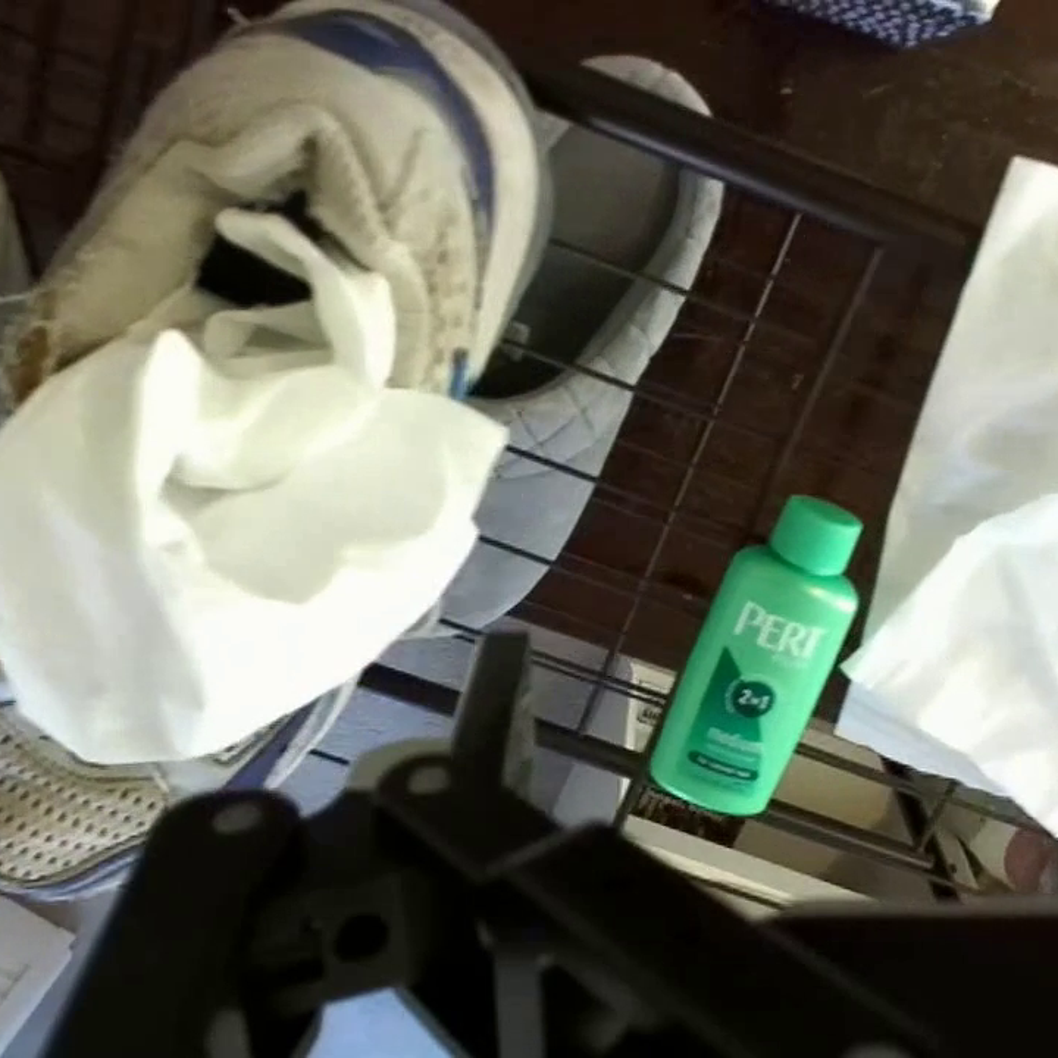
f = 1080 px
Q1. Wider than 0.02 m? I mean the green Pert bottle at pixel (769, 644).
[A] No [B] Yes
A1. B

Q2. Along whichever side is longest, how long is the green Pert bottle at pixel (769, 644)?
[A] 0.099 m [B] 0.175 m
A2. A

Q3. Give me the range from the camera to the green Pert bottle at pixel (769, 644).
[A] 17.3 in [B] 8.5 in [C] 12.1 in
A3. C

